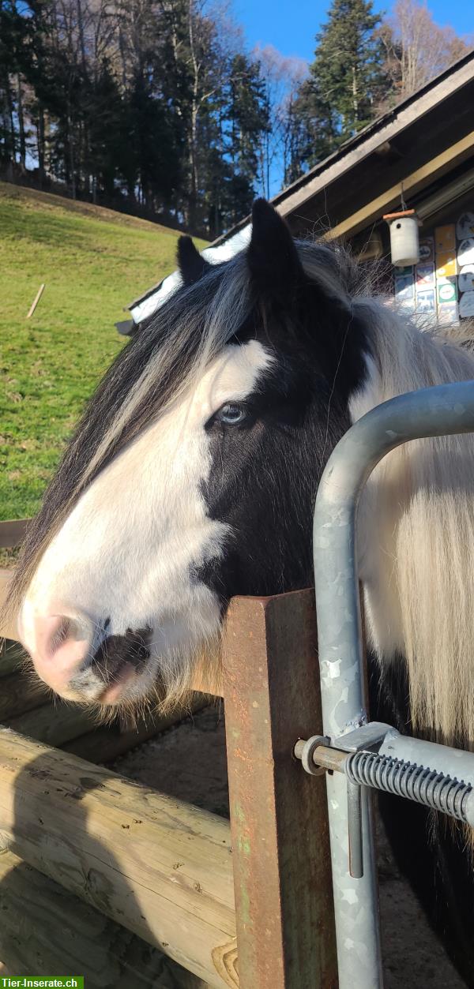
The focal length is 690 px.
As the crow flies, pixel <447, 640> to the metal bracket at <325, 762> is 21.4 centimeters.
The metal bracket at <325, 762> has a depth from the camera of 58.6 centimeters.
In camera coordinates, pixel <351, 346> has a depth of 79.1 centimeters.
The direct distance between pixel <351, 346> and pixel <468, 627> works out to 33.5 centimeters.
